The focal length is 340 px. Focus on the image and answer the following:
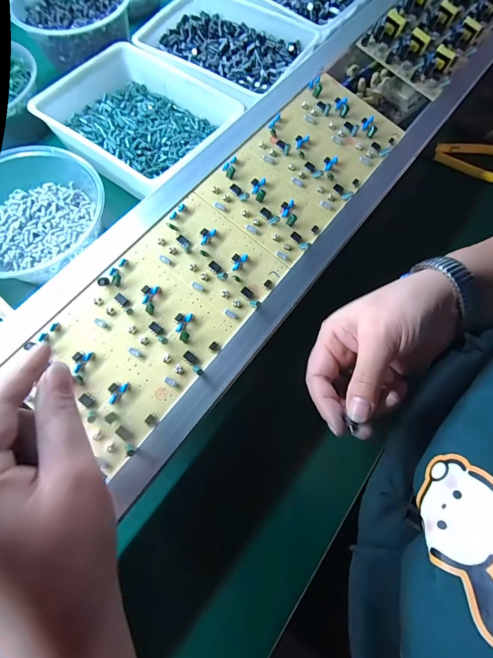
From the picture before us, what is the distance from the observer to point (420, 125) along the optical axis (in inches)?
13.28

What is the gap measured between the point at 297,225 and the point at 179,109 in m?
0.251

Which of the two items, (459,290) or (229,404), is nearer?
(459,290)

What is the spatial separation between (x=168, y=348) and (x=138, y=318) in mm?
33

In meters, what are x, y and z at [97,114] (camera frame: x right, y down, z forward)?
(-0.183, -0.265, 0.409)

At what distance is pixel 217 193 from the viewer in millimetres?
294

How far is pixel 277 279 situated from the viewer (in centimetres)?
28.1

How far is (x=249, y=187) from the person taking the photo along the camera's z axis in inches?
11.67

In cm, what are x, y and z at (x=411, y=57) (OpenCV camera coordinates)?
(18.3, -30.2, 35.2)

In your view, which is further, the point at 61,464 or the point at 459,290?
the point at 459,290

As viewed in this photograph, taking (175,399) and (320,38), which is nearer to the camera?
(175,399)

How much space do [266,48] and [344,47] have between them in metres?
0.125

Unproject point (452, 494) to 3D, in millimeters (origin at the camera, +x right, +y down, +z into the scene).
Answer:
(119, 95, 196)

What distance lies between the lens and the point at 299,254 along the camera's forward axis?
288 millimetres

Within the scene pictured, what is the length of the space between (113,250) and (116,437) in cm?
14.2

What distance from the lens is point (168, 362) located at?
0.256 m

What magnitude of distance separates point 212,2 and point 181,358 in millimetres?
510

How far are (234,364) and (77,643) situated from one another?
16.6 cm

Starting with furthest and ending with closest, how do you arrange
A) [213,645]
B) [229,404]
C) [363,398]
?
[229,404]
[213,645]
[363,398]

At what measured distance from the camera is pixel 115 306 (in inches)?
10.27

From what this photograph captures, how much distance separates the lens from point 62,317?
256mm

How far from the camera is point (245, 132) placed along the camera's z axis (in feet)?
1.038

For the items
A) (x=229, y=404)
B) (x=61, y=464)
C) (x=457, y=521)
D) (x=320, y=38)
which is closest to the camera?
(x=61, y=464)
